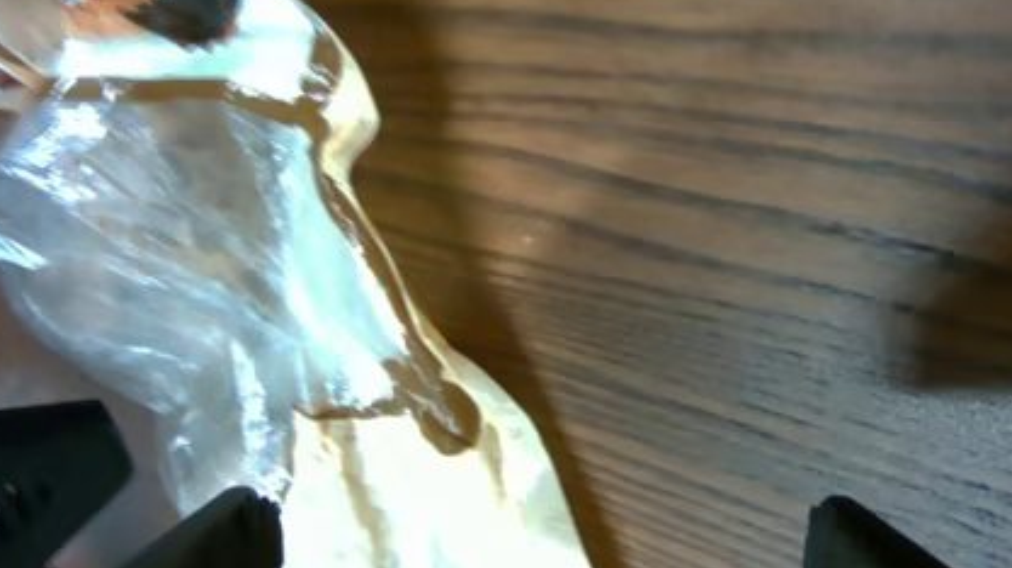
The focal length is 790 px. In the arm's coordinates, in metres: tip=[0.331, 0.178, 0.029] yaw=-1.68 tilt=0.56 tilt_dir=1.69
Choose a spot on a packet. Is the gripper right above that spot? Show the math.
Packet: at (141, 173)
Spot straight below the gripper: (687, 357)
Offset right in the image: about -0.082 m
Offset up in the image: about 0.023 m
Image right, in the arm's axes = (cos(yaw), sin(yaw)) = (cos(-1.68), sin(-1.68)) = (-0.109, -0.994)
Image up, in the arm's axes = (-sin(yaw), cos(yaw)) = (0.994, -0.109)
Move = offset right * image right + offset up * image up = -0.082 * (-0.109, -0.994) + 0.023 * (0.994, -0.109) = (0.032, 0.079) m
Goal = tip + move = (0.331, 0.178) + (0.032, 0.079) = (0.363, 0.257) m
Length of the move = sqrt(0.032^2 + 0.079^2) = 0.085 m
Lined up (within 0.02 m)? 0.085 >= 0.02, so no
